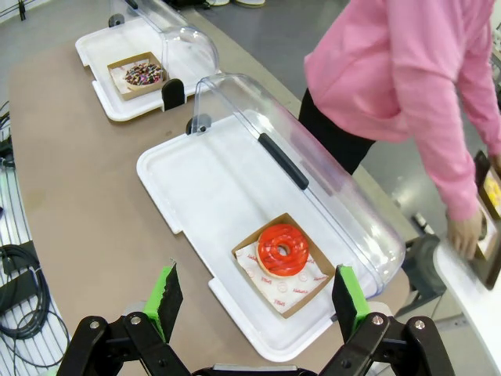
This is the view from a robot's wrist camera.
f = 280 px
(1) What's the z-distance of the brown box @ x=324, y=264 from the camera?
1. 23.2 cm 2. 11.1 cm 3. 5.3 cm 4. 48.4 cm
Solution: 4.
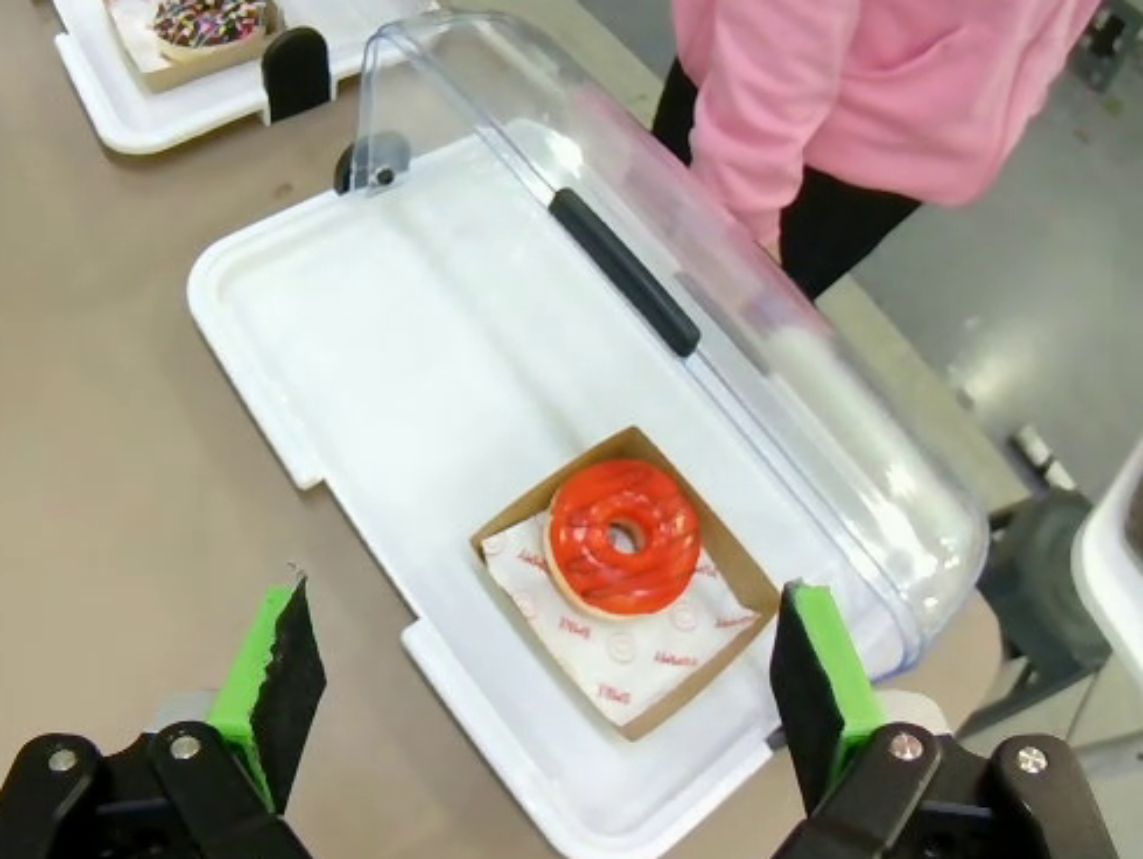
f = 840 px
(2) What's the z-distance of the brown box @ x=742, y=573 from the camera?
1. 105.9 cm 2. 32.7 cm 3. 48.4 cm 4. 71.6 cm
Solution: 3.
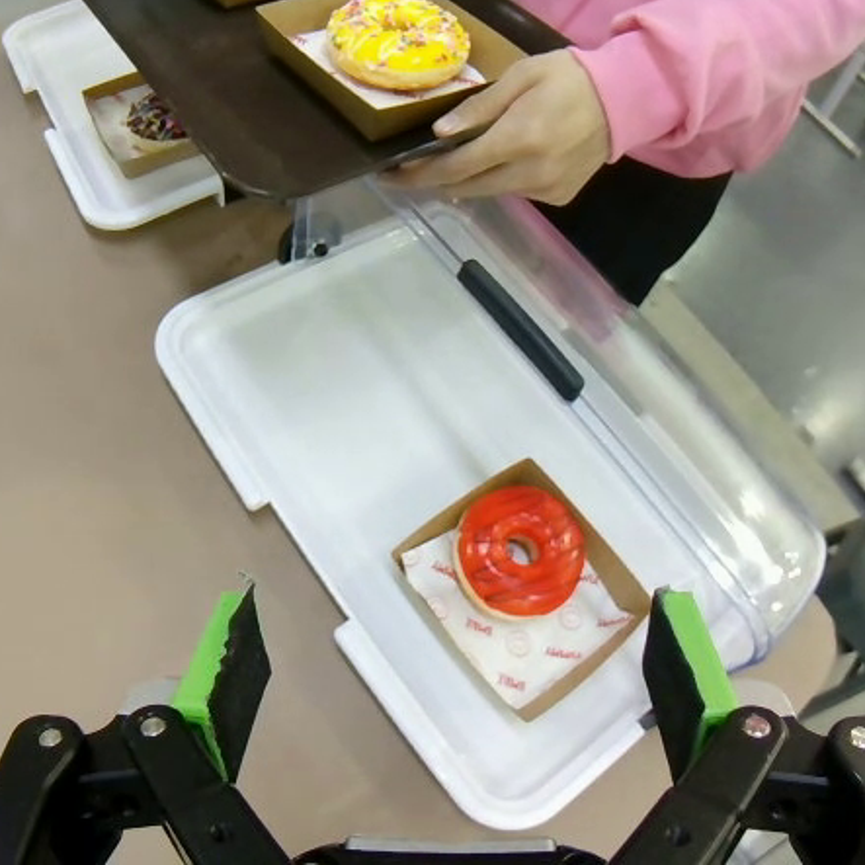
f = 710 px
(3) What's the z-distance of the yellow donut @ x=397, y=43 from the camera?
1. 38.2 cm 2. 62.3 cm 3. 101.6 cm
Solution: 1.
